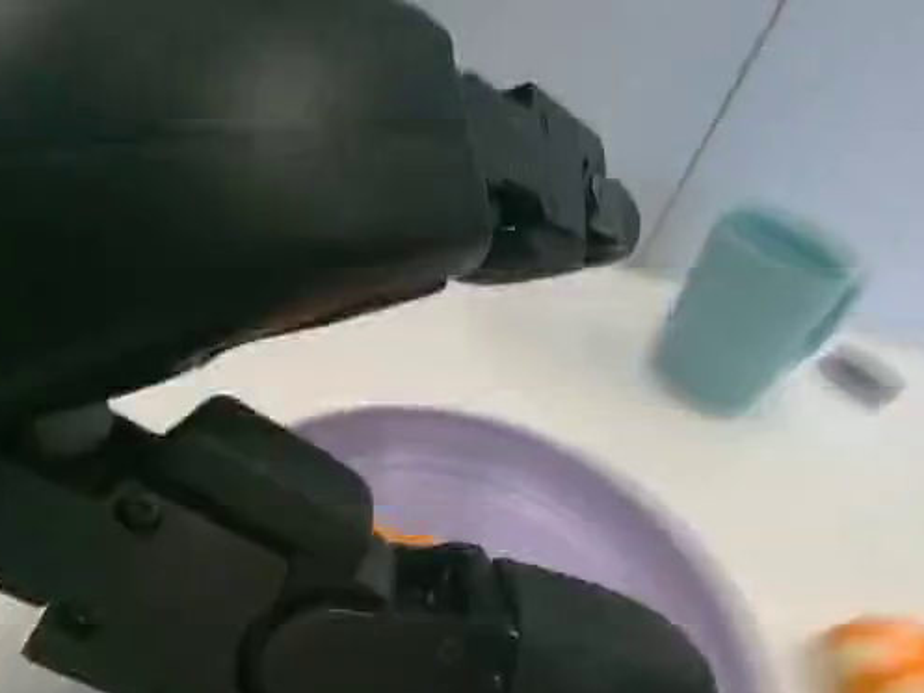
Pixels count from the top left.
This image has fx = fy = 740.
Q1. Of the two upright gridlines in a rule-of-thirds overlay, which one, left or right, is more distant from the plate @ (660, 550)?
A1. left

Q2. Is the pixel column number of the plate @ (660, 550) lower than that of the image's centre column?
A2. no

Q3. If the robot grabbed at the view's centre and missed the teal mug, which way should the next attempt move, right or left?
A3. right

